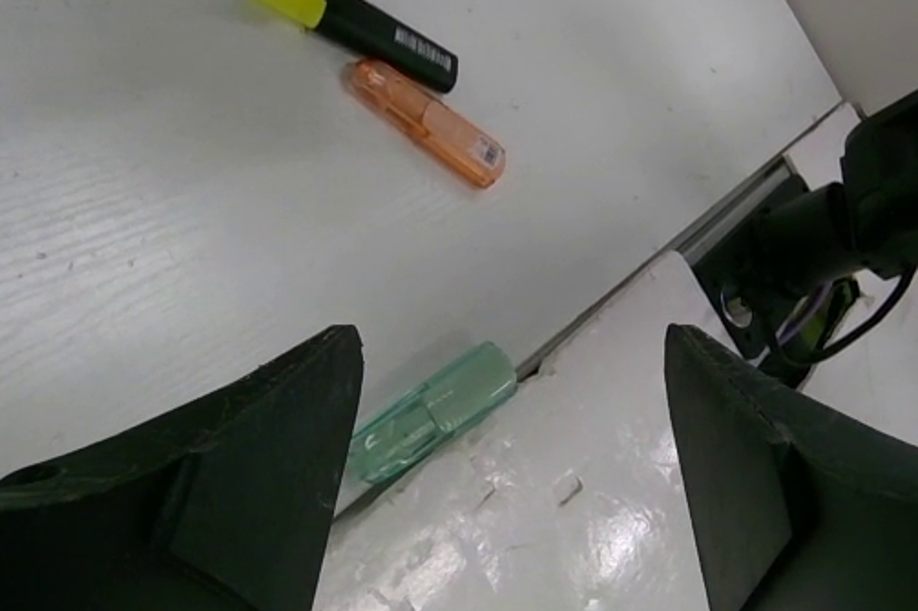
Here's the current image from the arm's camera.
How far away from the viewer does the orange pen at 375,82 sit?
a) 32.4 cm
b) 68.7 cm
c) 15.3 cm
a) 32.4 cm
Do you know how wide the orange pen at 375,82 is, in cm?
2.2 cm
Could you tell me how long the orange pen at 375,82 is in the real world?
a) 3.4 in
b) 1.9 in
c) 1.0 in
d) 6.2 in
a) 3.4 in
